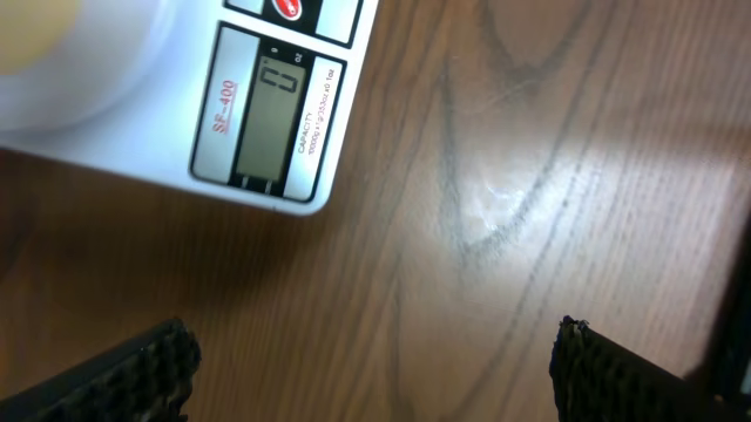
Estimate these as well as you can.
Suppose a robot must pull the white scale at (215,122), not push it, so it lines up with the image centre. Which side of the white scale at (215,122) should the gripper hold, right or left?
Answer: right
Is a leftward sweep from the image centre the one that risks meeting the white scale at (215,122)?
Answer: yes
